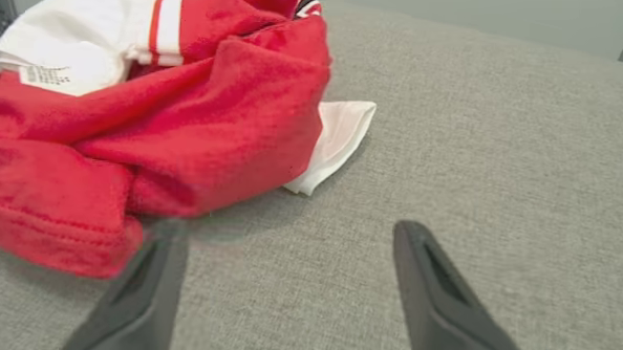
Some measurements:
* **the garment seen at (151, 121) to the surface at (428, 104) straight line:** 162 millimetres
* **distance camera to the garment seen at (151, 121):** 215 millimetres
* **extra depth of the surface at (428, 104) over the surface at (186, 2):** 62 millimetres
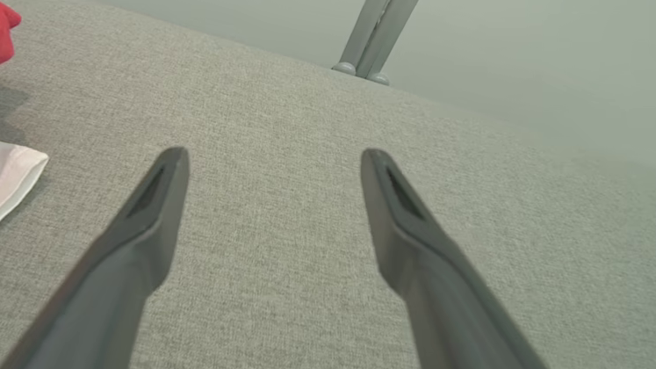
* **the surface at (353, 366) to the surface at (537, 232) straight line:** 187 millimetres
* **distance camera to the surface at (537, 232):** 327 millimetres
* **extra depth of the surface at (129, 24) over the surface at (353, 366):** 139 millimetres
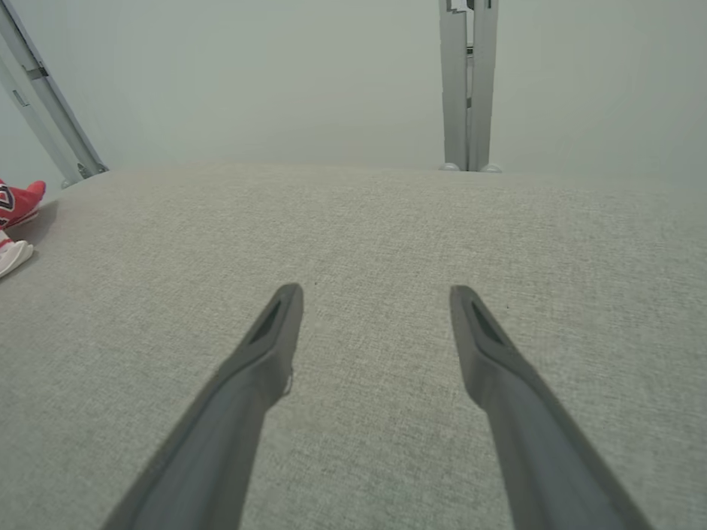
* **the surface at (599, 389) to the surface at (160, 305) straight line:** 254 millimetres
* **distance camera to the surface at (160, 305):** 251 millimetres
